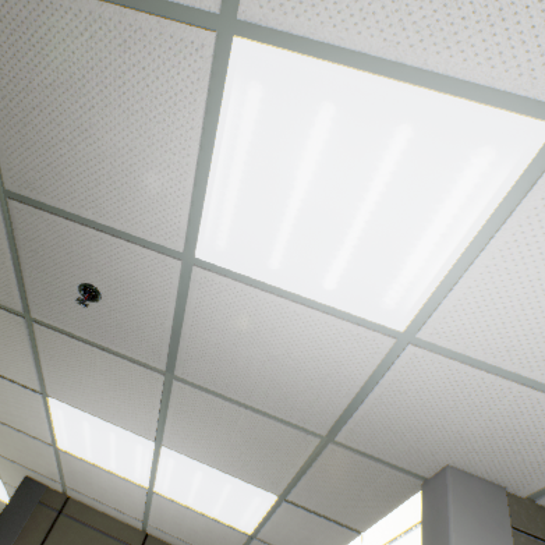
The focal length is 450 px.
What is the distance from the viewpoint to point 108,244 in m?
2.07

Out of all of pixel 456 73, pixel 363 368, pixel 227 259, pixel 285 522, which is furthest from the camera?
pixel 285 522

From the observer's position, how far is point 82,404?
3.29 meters

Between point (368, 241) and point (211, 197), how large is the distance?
0.63 meters

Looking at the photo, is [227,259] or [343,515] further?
[343,515]

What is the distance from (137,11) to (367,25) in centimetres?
71

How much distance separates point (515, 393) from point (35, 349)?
2822 millimetres

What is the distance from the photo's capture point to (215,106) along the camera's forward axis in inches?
59.9

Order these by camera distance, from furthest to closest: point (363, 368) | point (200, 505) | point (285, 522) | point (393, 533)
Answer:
point (200, 505)
point (285, 522)
point (393, 533)
point (363, 368)

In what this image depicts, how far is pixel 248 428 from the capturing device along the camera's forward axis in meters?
2.85

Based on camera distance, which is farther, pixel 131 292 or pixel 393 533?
pixel 393 533

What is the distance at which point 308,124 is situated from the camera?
4.88 ft

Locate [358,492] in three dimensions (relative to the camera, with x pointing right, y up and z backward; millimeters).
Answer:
(521, -1401, -3004)

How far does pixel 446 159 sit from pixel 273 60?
2.02ft

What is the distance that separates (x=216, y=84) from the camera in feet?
4.82

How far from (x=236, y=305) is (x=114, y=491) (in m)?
3.34

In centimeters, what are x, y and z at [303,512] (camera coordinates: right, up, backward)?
(20, -177, -343)

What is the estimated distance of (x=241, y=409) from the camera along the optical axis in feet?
8.94

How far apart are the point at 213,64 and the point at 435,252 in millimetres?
1015

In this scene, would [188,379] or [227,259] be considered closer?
[227,259]

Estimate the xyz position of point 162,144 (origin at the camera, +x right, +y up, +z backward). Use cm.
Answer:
(-43, 49, -165)

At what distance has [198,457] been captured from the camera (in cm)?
333

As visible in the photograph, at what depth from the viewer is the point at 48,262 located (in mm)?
2276
